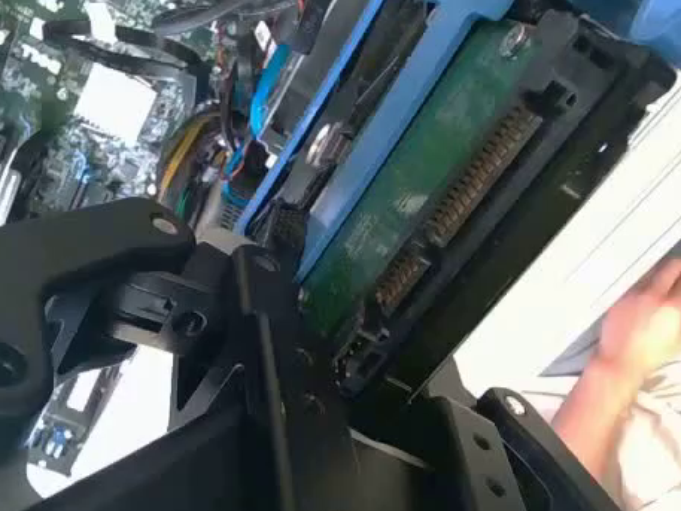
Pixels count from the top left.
Give me the range from the camera to the disk at (423, 179). Answer in a sentence.
Answer: That's 0.103 m.
Give me the range from the camera to the spot at (516, 307). Answer in a sentence.
Answer: That's 0.543 m.
Give me the range from the camera to the spot at (215, 99). Answer in a sentence.
Answer: That's 0.373 m.
Give me the range from the camera to the spot at (361, 294). Answer in a sentence.
Answer: That's 0.105 m.
